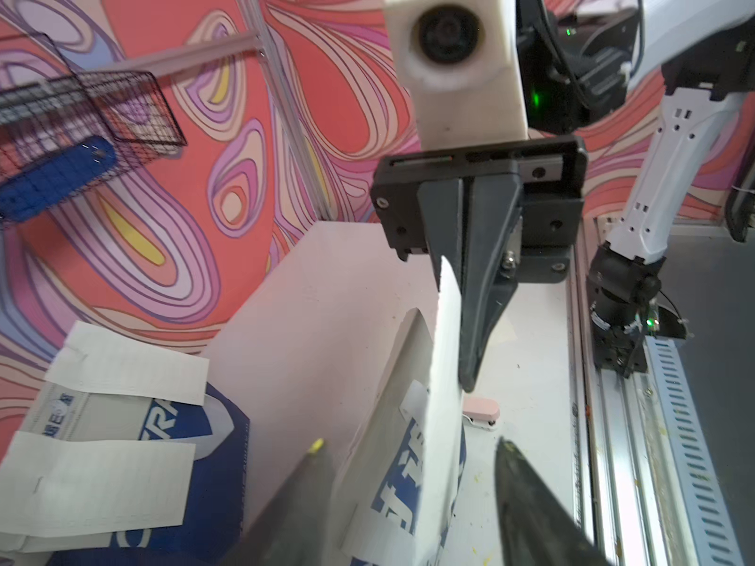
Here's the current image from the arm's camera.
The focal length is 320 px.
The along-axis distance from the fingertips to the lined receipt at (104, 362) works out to twenty centimetres.
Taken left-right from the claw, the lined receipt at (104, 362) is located thirty-three centimetres to the left.
